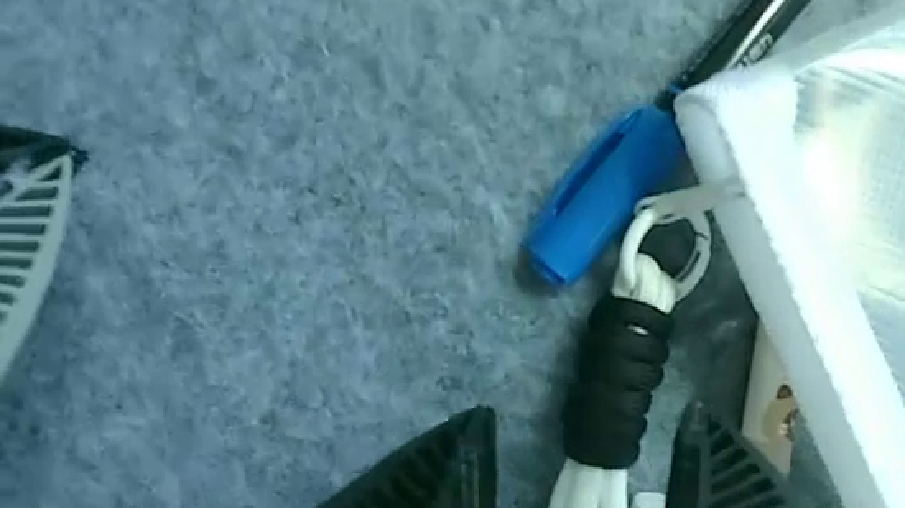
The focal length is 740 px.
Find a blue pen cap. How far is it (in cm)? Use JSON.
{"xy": [622, 166], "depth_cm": 15.2}
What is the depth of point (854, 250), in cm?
16.0
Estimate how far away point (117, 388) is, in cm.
15.9
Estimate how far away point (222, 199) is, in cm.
15.8
